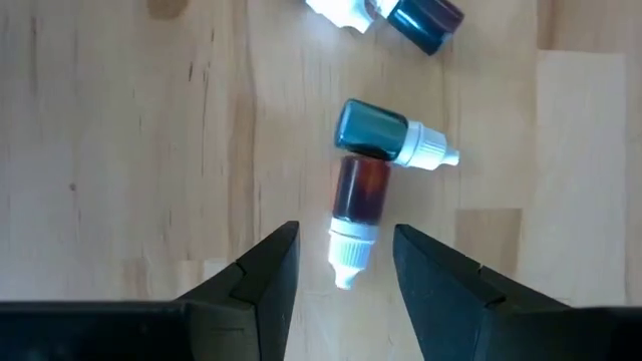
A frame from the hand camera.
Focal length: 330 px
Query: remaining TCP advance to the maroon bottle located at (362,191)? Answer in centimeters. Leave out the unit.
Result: 1.0
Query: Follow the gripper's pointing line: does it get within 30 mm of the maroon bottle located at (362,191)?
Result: Yes.
